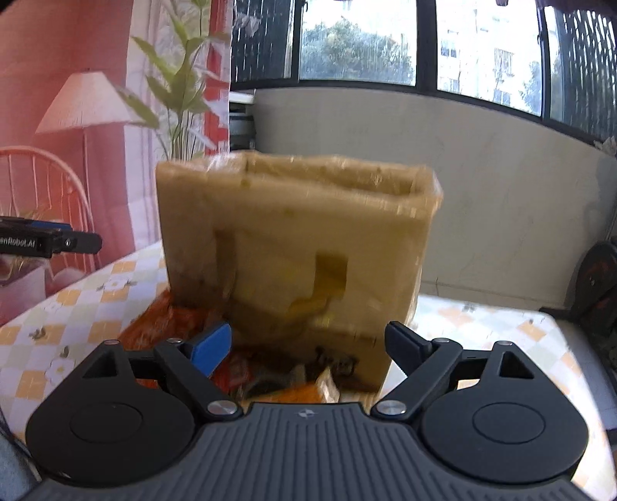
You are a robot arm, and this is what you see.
Operator: For the point at (447, 154) and the point at (223, 199), which is farther from the camera?
Robot: The point at (447, 154).
Operator: For the point at (438, 254) and the point at (467, 129), which is farther from the camera?
Robot: The point at (438, 254).
Operator: For the point at (115, 146) and the point at (386, 35), which is farther from the camera?
Robot: The point at (386, 35).
Operator: What's the camera's distance to the point at (249, 55)?
Robot: 1468 millimeters.
Operator: How much distance lies between the point at (467, 129) and the point at (115, 146), point to point?
Robot: 1448 millimeters.
Operator: How far apart are the point at (223, 199) and the point at (249, 55) in real space, point to point?
Robot: 1749 millimeters.
